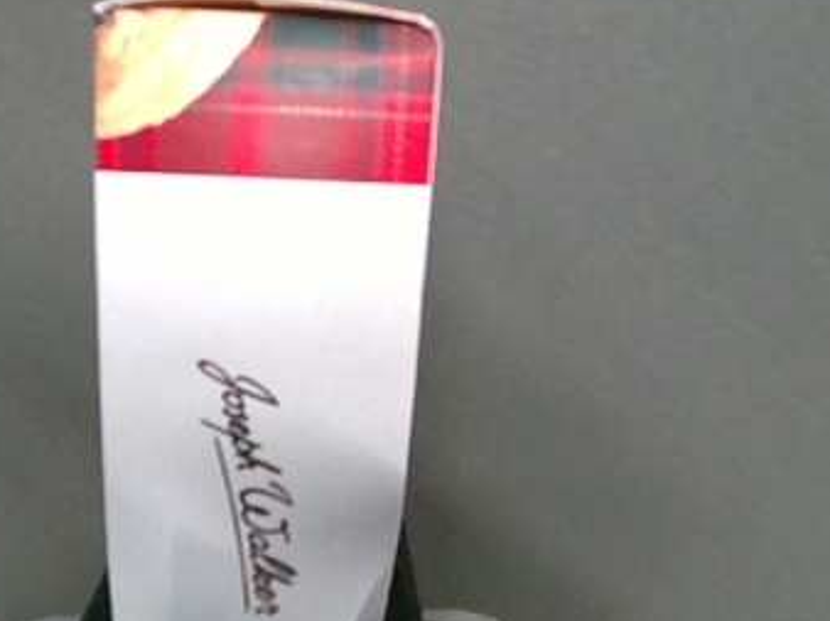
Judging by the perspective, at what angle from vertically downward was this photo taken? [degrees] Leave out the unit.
12

